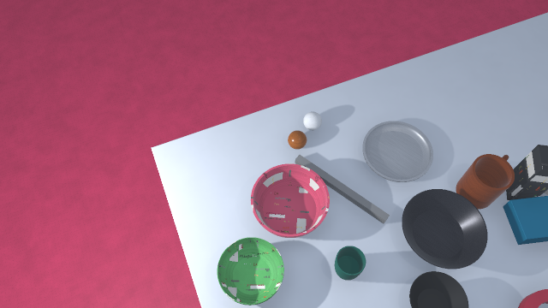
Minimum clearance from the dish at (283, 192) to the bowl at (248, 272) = 1.7cm
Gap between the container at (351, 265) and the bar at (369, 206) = 8.9cm
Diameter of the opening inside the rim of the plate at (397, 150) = 13.5cm
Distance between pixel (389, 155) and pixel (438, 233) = 18.6cm
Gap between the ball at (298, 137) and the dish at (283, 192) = 5.9cm
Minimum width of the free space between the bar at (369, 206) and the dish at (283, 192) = 2.2cm
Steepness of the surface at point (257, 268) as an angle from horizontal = 0 degrees
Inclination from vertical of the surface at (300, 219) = 90 degrees
